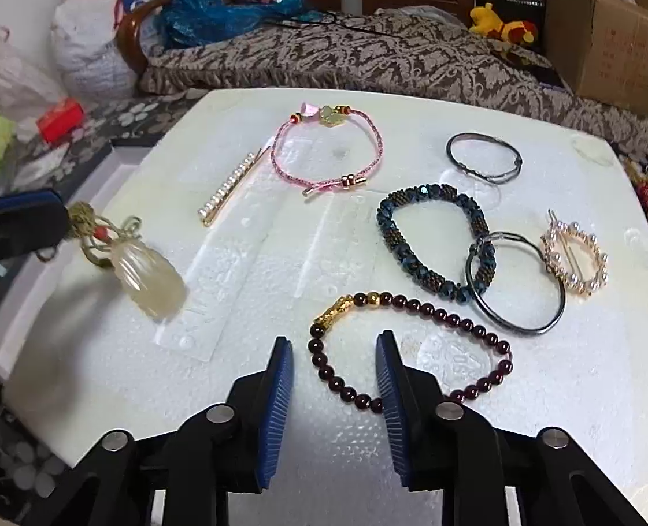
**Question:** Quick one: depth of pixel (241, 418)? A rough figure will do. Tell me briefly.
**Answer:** The depth at pixel (241, 418) is 0.08 meters.

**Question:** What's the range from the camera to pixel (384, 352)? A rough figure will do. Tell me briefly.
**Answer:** In camera coordinates, pixel (384, 352) has a depth of 0.11 meters.

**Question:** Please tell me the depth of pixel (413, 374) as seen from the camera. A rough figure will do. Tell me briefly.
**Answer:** From the lens, pixel (413, 374) is about 0.10 meters away.

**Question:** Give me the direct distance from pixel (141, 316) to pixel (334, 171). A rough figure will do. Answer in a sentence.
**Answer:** A straight line from pixel (141, 316) to pixel (334, 171) would be 0.13 meters long.

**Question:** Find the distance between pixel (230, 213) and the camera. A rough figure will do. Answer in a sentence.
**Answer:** The estimated depth of pixel (230, 213) from the camera is 0.18 meters.

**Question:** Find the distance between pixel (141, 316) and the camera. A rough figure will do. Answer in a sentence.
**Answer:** From where the picture was taken, pixel (141, 316) is about 0.15 meters away.

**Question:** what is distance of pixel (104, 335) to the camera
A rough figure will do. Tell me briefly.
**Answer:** The depth of pixel (104, 335) is 0.14 meters.

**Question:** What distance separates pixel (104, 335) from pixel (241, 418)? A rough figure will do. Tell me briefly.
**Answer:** The Euclidean distance from pixel (104, 335) to pixel (241, 418) measures 0.11 meters.

